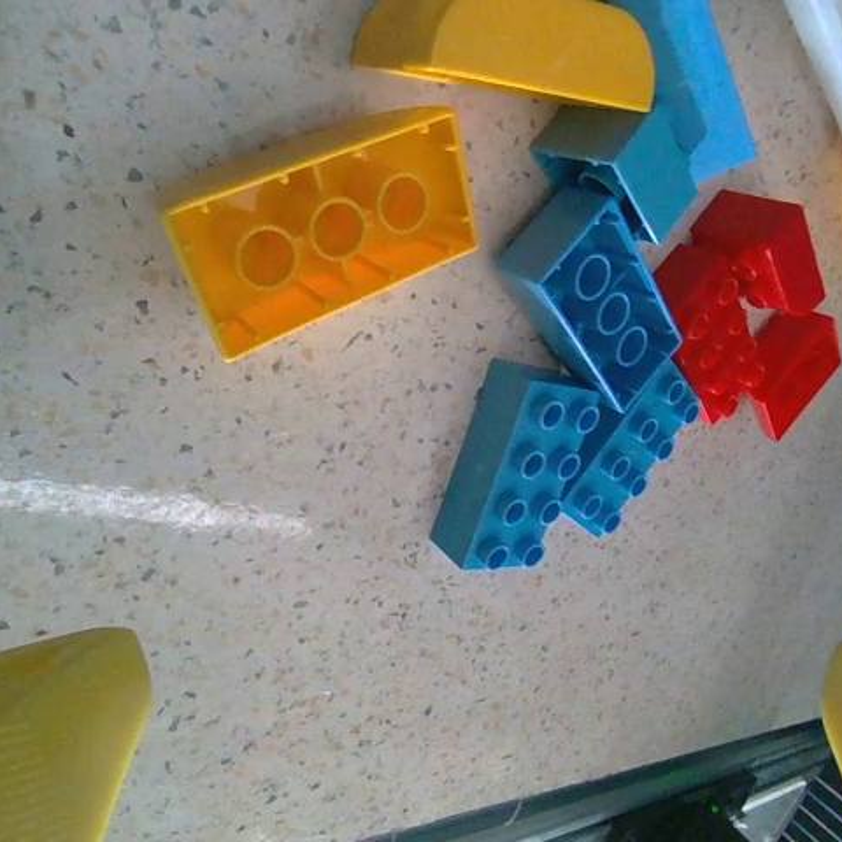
Q: Horizontally in the photo, is the path from the yellow lego at [569, 51] to the small orange-yellow hard-plastic lego brick at [307, 227] to the right or to the left?
A: left
Q: Which vertical direction in the image takes the gripper away from the yellow lego at [569, 51], down or up?
A: down
Q: On screen, must the small orange-yellow hard-plastic lego brick at [307, 227] move down or up to reach the yellow lego at [569, 51]?
A: up
